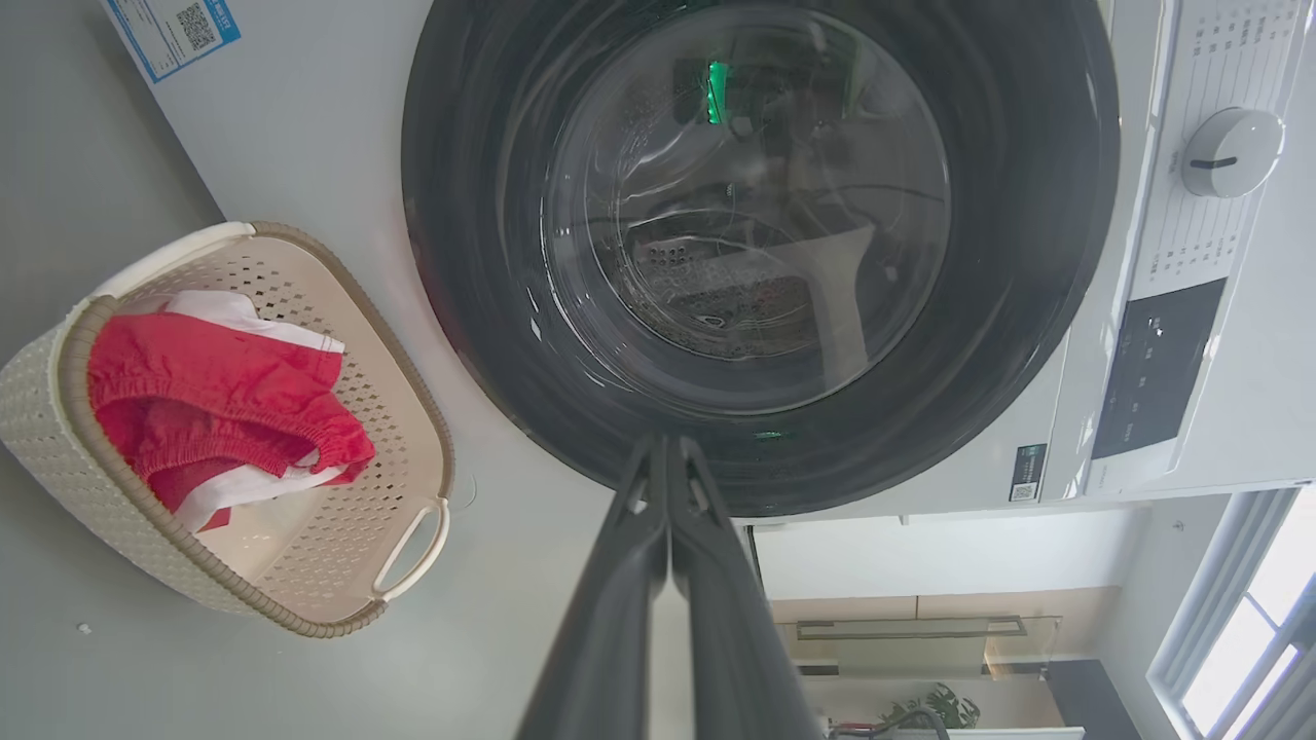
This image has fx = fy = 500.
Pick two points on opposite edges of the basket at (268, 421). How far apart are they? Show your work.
True size ≈ 22.8 cm
Opposite edges: (121, 553), (382, 321)
Size in pixels = sqrt((382 - 121)^2 + (553 - 321)^2) = 349 px
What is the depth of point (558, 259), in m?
0.40
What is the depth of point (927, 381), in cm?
33.7
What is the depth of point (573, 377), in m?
0.40
